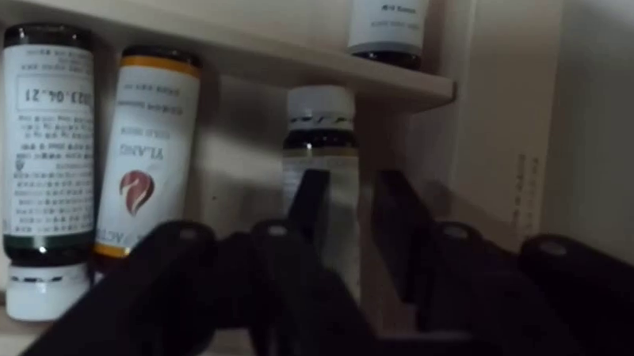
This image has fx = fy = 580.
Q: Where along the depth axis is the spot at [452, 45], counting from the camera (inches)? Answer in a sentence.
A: The spot at [452, 45] has a depth from the camera of 7.7 in.
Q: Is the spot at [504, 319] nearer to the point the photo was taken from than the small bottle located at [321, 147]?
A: Yes
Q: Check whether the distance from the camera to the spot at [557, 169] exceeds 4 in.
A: Yes
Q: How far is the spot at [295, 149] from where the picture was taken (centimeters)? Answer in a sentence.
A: The z-distance from the camera to the spot at [295, 149] is 17.8 cm.
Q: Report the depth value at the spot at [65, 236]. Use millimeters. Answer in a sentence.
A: The spot at [65, 236] appears at a camera distance of 149 mm.
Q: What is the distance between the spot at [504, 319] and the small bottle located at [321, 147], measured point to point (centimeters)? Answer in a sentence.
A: The straight-line distance between the spot at [504, 319] and the small bottle located at [321, 147] is 8.8 cm.
